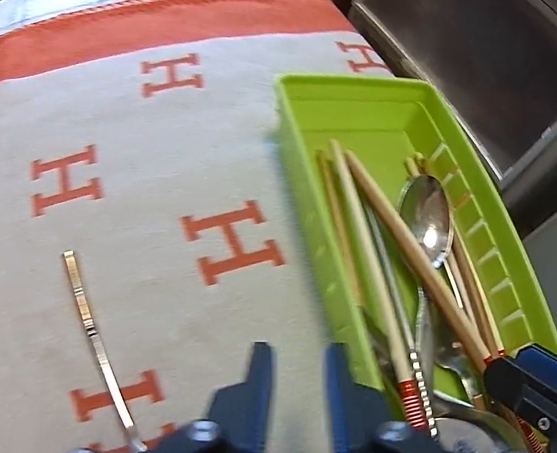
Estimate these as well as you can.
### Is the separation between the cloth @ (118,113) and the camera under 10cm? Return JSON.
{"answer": false}

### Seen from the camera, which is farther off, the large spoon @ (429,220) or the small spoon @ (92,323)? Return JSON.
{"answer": "large spoon"}

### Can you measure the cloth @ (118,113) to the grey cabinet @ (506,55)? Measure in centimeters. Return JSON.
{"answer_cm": 58.8}

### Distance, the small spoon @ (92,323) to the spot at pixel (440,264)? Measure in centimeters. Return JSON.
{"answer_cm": 19.9}

